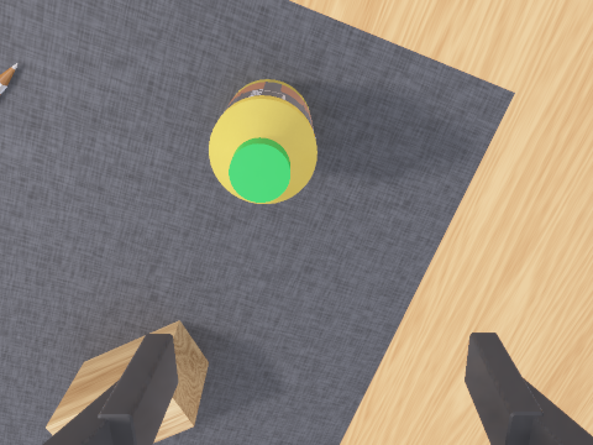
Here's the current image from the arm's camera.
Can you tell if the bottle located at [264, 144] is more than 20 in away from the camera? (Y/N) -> N
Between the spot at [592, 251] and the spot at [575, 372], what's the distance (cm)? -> 12.7 cm
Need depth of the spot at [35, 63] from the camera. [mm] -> 345 mm
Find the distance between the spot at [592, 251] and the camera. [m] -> 0.405 m
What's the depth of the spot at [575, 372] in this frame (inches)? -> 17.9 in
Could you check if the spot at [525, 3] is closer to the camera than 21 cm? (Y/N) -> N
